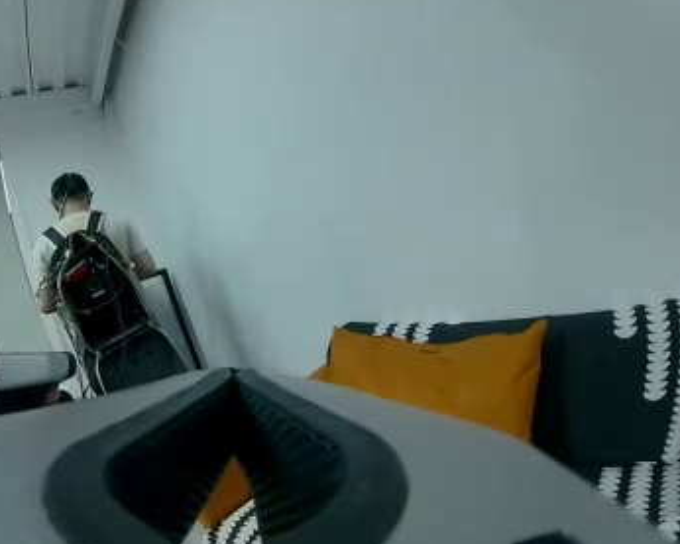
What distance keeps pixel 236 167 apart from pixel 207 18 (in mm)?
658

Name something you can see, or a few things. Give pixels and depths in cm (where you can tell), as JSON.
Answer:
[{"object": "backpack", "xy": [85, 279]}, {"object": "pillow", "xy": [447, 378], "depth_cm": 60.4}]

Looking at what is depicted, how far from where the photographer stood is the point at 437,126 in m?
0.632

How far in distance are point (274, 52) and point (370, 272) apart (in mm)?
749

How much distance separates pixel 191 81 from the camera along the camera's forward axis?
3.396ft

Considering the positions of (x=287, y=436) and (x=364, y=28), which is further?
(x=364, y=28)

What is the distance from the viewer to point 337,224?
902mm

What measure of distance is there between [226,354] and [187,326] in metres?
0.503

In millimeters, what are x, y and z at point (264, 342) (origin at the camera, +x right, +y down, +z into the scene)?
(-344, 344, 1395)

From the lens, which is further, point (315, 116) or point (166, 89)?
point (166, 89)

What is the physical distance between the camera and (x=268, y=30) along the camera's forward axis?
737mm

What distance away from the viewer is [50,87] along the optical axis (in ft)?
4.351

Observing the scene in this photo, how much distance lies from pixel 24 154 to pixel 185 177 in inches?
62.59

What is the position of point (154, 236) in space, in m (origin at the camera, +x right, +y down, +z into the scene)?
(-1.329, -0.223, 1.860)

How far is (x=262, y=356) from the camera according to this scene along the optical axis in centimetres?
145.0

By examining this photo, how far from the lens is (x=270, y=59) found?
0.784m

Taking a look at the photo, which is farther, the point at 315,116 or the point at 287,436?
the point at 315,116

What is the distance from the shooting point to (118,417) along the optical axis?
0.212 ft
